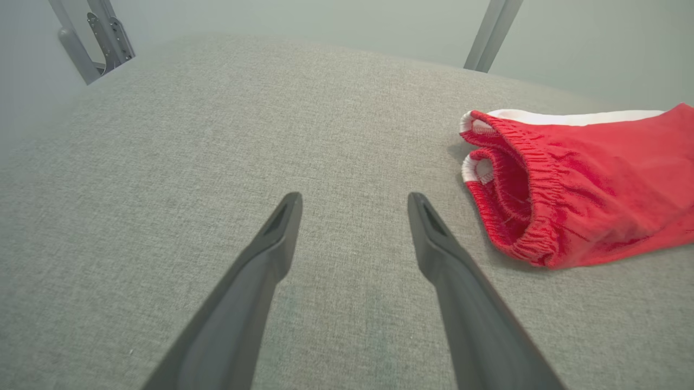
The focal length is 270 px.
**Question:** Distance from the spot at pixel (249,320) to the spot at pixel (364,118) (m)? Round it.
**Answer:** Approximately 0.22 m.

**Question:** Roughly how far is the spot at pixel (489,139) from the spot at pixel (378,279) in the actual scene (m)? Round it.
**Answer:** approx 0.14 m

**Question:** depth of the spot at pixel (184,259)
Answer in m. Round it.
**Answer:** It's roughly 0.16 m from the lens.

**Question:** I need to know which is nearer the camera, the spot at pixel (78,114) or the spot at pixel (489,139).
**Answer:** The spot at pixel (489,139) is the nearer one.

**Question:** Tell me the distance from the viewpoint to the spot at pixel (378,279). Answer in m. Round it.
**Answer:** That's 0.16 m.

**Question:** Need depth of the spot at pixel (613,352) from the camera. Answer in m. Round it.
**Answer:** Depth: 0.14 m.

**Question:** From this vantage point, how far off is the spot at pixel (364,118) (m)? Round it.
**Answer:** 0.25 m or so.

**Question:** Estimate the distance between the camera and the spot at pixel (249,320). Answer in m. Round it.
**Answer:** 0.06 m, roughly.

